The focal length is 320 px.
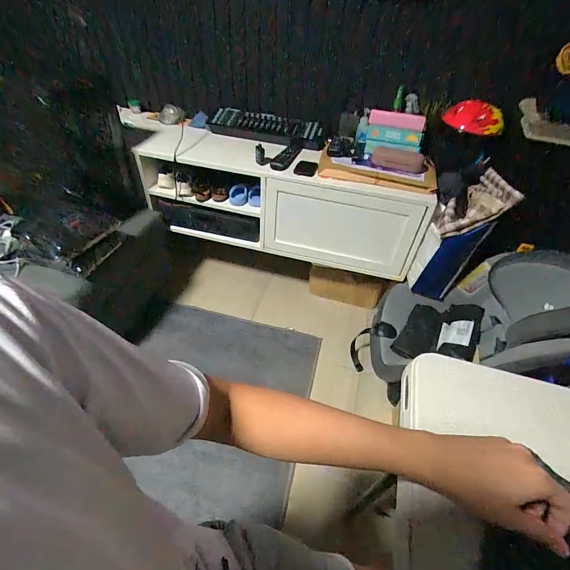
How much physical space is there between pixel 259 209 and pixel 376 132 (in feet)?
1.598

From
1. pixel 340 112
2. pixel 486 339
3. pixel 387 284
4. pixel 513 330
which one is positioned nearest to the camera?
pixel 513 330

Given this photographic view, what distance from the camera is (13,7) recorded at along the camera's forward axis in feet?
2.982

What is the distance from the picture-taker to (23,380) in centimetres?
20.2

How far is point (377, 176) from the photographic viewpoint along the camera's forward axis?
1.062 meters

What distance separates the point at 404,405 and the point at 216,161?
96.5cm

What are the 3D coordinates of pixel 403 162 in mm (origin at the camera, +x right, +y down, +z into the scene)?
(408, -421, 1113)

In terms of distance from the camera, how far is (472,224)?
0.977 m

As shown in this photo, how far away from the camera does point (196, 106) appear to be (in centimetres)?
135.7

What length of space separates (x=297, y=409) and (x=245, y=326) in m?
1.053

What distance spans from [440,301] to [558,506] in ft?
3.219

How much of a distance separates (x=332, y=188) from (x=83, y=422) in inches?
39.51

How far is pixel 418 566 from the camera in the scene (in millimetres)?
341

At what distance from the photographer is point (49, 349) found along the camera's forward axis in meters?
0.221

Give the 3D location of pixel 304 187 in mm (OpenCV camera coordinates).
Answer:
(66, -334, 1111)

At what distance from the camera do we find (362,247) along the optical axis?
3.987 feet

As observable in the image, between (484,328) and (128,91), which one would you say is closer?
(484,328)

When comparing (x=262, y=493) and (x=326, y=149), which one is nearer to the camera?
(x=262, y=493)

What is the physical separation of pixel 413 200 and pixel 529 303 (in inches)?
20.26

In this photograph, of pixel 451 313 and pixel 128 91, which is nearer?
pixel 451 313

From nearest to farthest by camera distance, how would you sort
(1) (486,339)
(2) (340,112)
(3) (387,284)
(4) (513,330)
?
(4) (513,330), (1) (486,339), (2) (340,112), (3) (387,284)

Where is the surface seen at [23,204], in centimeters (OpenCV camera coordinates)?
(-91.4, -28.3, 113.2)

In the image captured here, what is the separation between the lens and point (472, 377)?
47.2cm
